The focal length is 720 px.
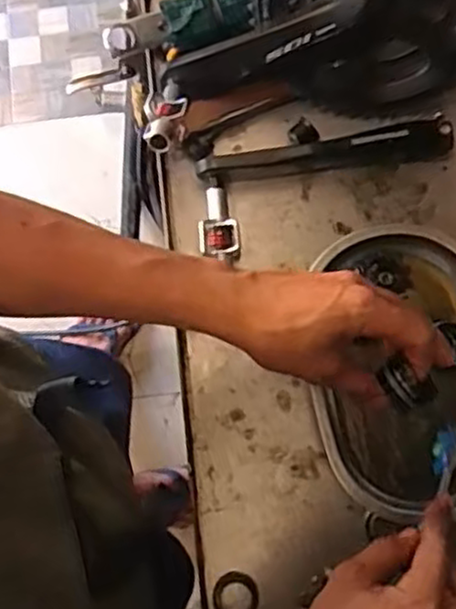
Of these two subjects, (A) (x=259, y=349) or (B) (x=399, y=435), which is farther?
(B) (x=399, y=435)

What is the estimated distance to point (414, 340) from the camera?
18.21 inches

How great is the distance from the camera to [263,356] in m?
0.461

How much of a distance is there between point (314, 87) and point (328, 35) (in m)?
0.052

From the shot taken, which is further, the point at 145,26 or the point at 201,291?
the point at 145,26

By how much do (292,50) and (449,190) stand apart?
0.588 feet

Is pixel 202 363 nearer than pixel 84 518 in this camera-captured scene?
No

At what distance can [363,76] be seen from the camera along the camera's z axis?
58.1cm

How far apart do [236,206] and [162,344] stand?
840 mm

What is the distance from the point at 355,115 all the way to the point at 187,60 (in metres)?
0.154

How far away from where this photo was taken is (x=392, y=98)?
592mm

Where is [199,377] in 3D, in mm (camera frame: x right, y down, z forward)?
(-23, 57, 576)

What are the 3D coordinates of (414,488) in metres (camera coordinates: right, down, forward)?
(0.143, 0.140, 0.562)

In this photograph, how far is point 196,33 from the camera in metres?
0.576

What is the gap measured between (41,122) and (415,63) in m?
1.110

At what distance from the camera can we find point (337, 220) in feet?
1.958

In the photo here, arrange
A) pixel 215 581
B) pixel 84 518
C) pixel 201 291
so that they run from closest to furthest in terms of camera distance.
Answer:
pixel 201 291
pixel 84 518
pixel 215 581

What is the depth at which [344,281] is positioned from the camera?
468mm

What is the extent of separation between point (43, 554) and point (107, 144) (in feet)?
4.125

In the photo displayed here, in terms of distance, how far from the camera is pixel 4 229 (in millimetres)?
411

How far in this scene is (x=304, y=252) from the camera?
58.8 cm

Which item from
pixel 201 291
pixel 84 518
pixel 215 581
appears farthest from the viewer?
pixel 215 581

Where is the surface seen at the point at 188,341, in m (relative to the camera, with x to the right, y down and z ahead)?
(-0.031, 0.028, 0.570)
